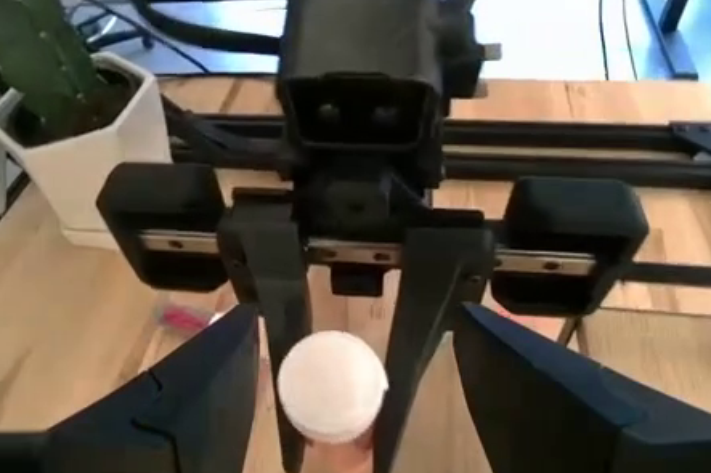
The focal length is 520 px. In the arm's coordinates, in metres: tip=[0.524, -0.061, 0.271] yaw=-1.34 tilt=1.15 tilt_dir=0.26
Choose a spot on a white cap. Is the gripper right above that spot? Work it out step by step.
White cap: at (331, 377)
Spot straight below the gripper: (367, 385)
Gap right in the picture ≈ -0.009 m
Gap up in the picture ≈ 0.002 m
Picture right, in the arm's axes = (cos(yaw), sin(yaw)) = (cos(-1.34), sin(-1.34)) = (0.229, -0.973)
Picture up, in the arm's axes = (-sin(yaw), cos(yaw)) = (0.973, 0.229)
Move = gap right · picture right + gap up · picture up = -0.009 · (0.229, -0.973) + 0.002 · (0.973, 0.229) = (0.000, 0.009) m
Target = tip + move = (0.524, -0.061) + (0.000, 0.009) = (0.524, -0.052) m
Length of the move = √(0.000² + 0.009²) = 0.009 m
Lined up (within 0.02 m)? 0.009 < 0.02, so yes
